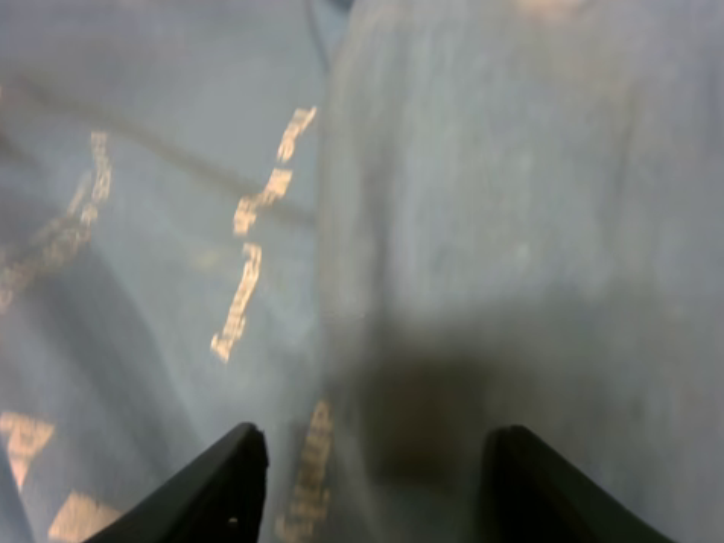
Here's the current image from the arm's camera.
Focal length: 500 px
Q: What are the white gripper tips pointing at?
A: The tips are black, pointing at greyish-blue fabric.
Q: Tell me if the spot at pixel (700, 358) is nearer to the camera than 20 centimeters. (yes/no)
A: yes
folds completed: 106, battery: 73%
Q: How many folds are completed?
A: 106 folds
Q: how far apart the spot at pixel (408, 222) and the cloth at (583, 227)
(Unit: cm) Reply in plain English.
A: Straight-line distance, the spot at pixel (408, 222) to the cloth at (583, 227): 4.3 centimeters.
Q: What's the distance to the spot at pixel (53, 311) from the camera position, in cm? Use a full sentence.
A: Along the camera's viewing axis, the spot at pixel (53, 311) is 14.3 centimeters out.
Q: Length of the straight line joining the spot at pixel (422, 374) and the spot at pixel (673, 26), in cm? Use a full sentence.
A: The Euclidean distance from the spot at pixel (422, 374) to the spot at pixel (673, 26) measures 11.9 centimeters.
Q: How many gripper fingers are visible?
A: There are two gripper fingers visible.
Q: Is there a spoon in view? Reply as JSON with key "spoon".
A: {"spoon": "no"}
